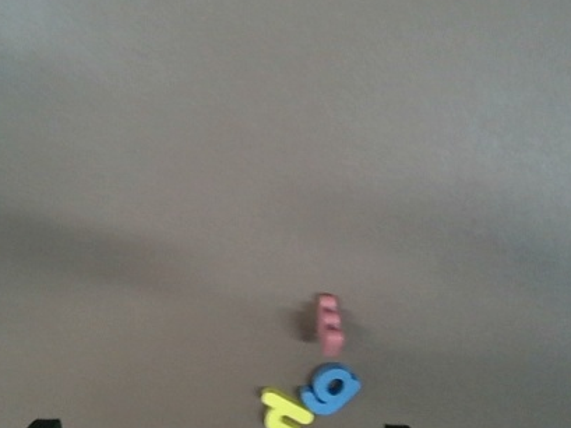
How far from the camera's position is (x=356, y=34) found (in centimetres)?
29.1

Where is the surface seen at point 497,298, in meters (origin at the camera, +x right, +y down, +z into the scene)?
(0.126, 0.051, 0.325)

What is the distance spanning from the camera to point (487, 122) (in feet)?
1.003

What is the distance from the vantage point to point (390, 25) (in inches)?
11.50

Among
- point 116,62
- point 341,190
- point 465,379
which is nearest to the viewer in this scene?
point 116,62

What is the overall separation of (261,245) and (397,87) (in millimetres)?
113

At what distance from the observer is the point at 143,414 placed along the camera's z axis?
32.2 cm

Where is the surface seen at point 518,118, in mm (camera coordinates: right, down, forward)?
(128, -52, 306)

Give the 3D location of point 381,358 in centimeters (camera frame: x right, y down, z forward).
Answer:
(5.8, 8.8, 32.7)

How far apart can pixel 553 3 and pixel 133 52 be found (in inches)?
8.74

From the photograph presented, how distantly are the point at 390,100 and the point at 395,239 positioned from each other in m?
0.078

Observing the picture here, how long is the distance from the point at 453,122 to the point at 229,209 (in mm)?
132

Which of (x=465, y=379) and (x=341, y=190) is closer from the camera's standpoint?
(x=341, y=190)

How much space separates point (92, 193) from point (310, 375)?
6.56 inches

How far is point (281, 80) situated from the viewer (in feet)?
0.959

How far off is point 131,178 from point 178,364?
0.114 m

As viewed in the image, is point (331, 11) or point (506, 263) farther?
point (506, 263)

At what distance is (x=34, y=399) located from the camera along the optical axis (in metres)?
0.314

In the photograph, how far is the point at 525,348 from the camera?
1.093 feet

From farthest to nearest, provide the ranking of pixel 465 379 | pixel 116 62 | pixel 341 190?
pixel 465 379, pixel 341 190, pixel 116 62

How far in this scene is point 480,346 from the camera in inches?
13.02

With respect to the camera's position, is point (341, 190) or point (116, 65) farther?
point (341, 190)

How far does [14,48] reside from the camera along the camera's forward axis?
0.278 metres
